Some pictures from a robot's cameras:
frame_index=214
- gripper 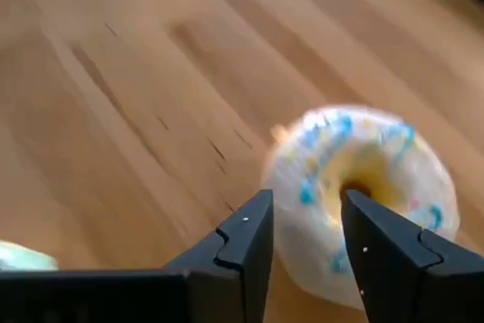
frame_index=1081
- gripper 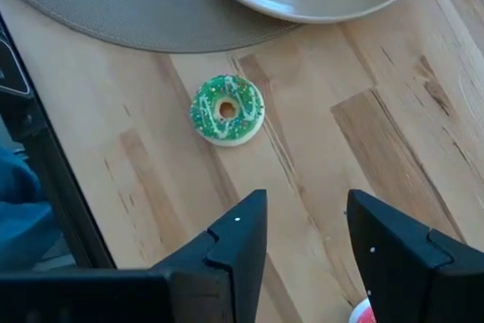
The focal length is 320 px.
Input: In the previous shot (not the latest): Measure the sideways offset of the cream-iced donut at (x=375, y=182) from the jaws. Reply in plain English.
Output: It comes to 1.1 inches to the right.
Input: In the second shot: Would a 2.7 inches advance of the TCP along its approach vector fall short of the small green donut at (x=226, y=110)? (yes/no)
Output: yes
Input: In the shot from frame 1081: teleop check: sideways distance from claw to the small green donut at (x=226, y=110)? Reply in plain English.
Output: Maybe 1.9 inches to the left.
